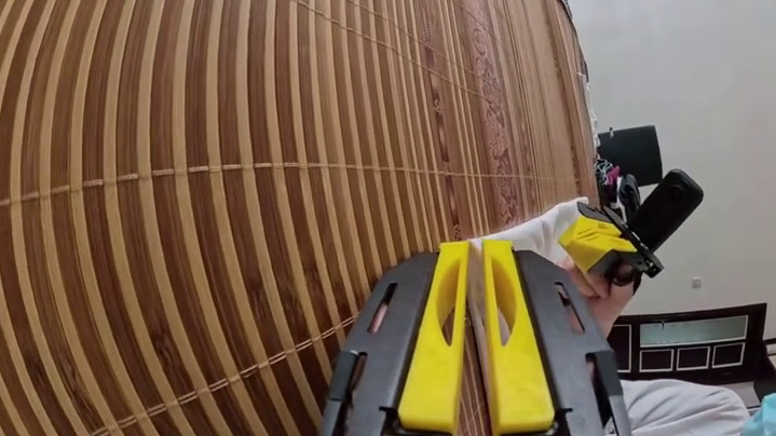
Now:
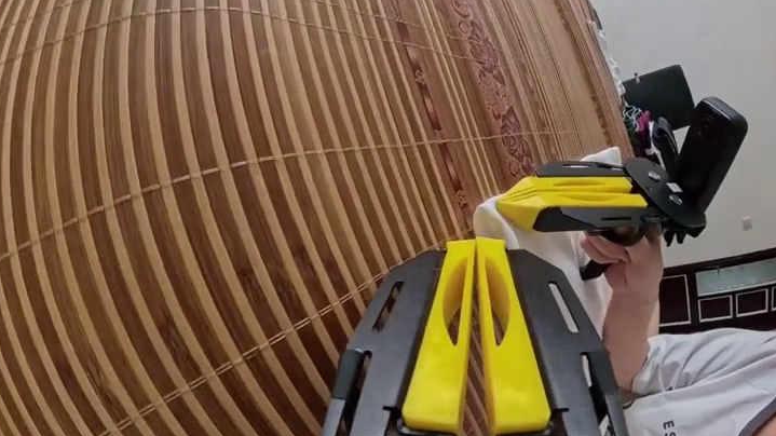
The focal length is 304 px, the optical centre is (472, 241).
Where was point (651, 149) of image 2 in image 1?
[616, 203]
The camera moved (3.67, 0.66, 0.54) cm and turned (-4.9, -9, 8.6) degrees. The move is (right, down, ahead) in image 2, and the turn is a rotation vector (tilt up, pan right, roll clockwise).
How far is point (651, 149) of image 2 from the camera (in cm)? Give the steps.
Match in image 1: (616, 203)
Lens distortion: too large to triangulate
Depth by eye ≈ 124.8 cm
